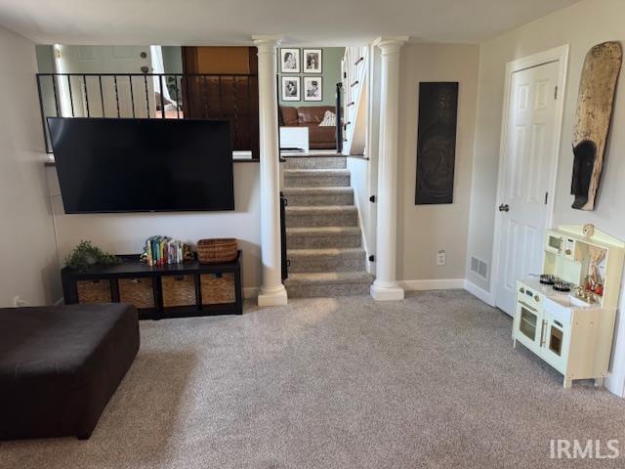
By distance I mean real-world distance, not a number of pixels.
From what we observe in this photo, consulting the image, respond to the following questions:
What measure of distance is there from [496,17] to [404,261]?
7.38 ft

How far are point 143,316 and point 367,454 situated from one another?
2443mm

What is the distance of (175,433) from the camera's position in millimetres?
2277

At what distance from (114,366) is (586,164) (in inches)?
121

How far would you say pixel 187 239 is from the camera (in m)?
4.18

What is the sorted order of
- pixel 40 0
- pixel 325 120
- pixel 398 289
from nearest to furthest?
pixel 40 0
pixel 398 289
pixel 325 120

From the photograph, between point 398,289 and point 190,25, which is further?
point 398,289

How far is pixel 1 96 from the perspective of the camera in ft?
10.8

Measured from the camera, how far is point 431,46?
408 cm

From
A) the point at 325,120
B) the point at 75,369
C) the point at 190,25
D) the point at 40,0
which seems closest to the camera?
the point at 75,369

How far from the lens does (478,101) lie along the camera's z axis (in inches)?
165

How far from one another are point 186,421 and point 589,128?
2.87 m

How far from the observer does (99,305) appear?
294 cm

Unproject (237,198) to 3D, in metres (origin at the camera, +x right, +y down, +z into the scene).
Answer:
(-0.70, -0.33, 4.16)

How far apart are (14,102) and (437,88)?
11.7ft

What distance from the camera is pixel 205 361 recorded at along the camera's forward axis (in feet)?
10.0

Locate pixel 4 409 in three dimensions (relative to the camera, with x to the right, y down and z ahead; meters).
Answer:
(-1.47, 0.84, 2.12)

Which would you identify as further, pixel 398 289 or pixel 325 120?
pixel 325 120

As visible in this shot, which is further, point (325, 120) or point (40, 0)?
point (325, 120)

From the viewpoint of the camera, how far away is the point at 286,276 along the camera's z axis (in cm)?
432

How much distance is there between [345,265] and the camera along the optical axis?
14.9 feet

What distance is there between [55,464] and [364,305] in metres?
2.67

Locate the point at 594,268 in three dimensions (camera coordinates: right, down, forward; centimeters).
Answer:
(170, 20, 269)
